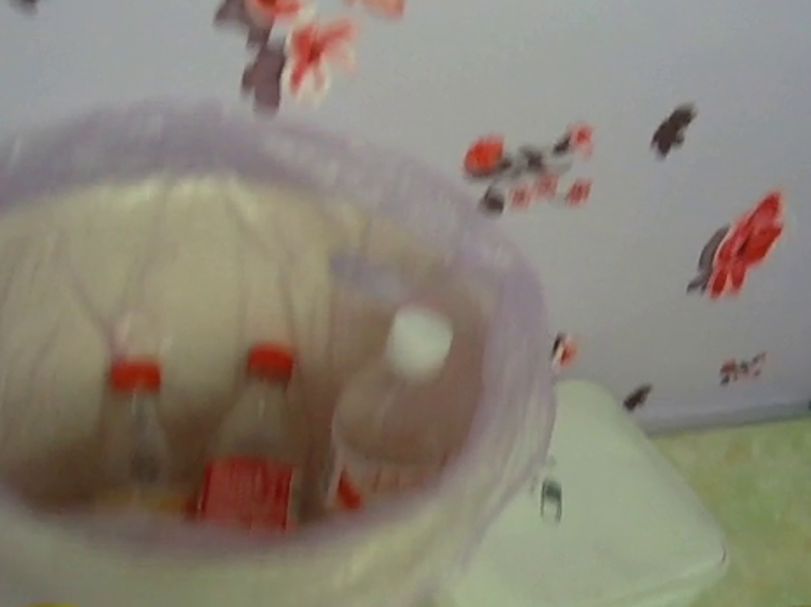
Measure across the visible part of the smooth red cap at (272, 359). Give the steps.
Actual size: about 3.0 cm
Edge pixels: (248, 356), (293, 363)
Size in the image = sqrt((293 - 248)^2 + (363 - 356)^2) = 46 px
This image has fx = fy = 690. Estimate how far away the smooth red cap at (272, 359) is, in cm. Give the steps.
Distance = focal length * actual size / size in the image = 690 * 3.0 / 46 = 45.0 cm
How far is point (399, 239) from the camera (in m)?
0.40
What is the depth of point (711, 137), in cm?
57.0
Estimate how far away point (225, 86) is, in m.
0.43
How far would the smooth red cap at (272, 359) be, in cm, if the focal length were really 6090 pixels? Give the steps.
Distance = focal length * actual size / size in the image = 6090 * 3.0 / 46 = 397.2 cm
